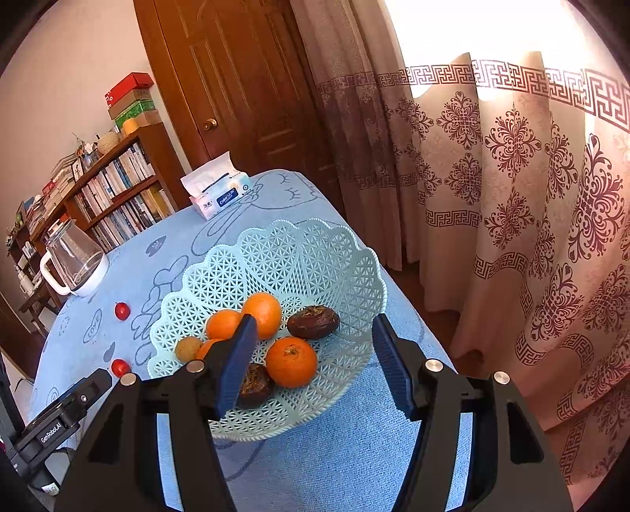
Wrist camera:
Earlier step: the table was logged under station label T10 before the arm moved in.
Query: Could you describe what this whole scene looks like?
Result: A robot gripper with dark jaws reaches toward a pale blue-green lattice basket of fruit on a table with a blue cloth. A pack of tissues, a glass kettle and some small red tomato-like fruits are also on the table. Behind it are a bookshelf, a brown wooden door and patterned curtains.
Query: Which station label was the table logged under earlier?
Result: The table was logged under station label T10.
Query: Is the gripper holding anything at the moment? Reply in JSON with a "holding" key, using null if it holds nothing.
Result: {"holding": null}
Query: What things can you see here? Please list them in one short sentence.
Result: I can see a lattice basket of fruit, small red fruits, a tissue pack, a glass kettle, a bookshelf, a door, curtains and a gripper.
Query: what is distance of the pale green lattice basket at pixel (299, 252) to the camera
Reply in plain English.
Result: The z-distance from the camera to the pale green lattice basket at pixel (299, 252) is 25.7 centimeters.
